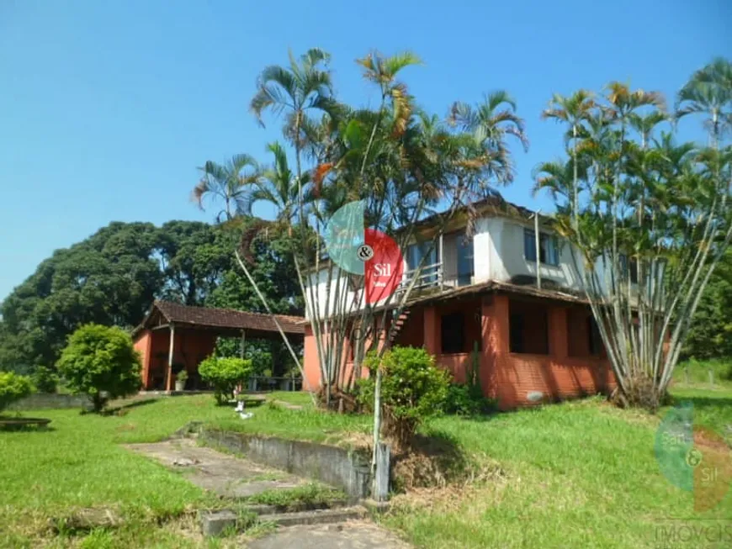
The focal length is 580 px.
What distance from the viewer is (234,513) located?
20.2 ft

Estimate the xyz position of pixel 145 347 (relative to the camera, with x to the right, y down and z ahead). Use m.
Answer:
(-9.98, 3.32, 26.34)

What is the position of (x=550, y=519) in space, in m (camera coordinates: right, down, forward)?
(2.10, 2.80, 6.61)

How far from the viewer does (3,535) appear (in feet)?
16.6

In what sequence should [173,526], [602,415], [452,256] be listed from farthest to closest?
[452,256]
[602,415]
[173,526]

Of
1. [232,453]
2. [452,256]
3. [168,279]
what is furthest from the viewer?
[168,279]

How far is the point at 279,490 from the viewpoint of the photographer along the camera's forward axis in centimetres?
706

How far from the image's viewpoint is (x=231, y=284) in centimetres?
3472

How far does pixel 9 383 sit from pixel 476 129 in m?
13.4

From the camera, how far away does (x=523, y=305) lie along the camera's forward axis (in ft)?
60.0

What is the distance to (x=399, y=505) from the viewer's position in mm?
7012

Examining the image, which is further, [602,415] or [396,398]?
[602,415]

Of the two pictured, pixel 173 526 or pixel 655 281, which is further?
pixel 655 281

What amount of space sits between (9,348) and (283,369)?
15.3 meters

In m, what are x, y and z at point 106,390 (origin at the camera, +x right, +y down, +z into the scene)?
(-8.44, 3.77, 18.88)

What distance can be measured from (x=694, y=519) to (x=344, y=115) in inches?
388

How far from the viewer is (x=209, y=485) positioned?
7.35 meters

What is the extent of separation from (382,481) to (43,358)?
30.8 meters

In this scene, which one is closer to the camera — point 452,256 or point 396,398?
point 396,398

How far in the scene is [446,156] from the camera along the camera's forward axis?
1309 cm

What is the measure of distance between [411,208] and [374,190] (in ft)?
4.39

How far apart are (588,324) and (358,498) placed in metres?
14.3

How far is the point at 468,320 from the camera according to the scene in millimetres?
19156
